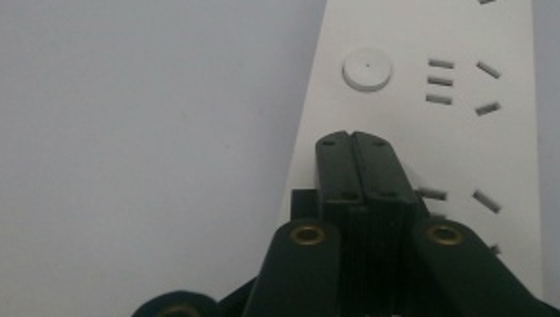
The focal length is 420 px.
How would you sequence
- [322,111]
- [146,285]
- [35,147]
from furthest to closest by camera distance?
1. [35,147]
2. [146,285]
3. [322,111]

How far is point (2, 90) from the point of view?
16.6 cm

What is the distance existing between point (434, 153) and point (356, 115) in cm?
2.4

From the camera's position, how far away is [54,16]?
18.0 centimetres

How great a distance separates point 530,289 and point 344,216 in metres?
0.04

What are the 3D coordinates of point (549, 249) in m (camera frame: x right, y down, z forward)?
(0.089, 0.030, 0.132)

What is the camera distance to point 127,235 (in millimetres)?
142

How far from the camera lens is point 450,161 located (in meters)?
0.11

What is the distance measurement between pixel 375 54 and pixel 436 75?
0.064 ft

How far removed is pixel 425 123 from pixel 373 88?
0.059 feet

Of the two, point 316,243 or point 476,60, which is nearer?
point 316,243

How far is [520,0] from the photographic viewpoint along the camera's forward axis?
131 mm

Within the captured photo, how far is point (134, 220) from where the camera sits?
0.471ft

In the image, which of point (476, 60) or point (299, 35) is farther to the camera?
point (299, 35)

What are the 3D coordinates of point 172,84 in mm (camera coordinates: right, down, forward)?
(-41, -29, 164)

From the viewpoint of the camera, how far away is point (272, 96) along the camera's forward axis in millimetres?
159

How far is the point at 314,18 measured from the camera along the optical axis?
6.81 inches

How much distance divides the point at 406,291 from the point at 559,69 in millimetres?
136

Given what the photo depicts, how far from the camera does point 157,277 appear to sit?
0.446 ft

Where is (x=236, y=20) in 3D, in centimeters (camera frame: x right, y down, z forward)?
(-1.8, -5.9, 17.5)

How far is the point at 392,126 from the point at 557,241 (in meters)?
0.07

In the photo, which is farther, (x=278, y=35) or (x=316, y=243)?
(x=278, y=35)

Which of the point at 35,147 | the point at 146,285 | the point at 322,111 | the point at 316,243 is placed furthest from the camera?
the point at 35,147
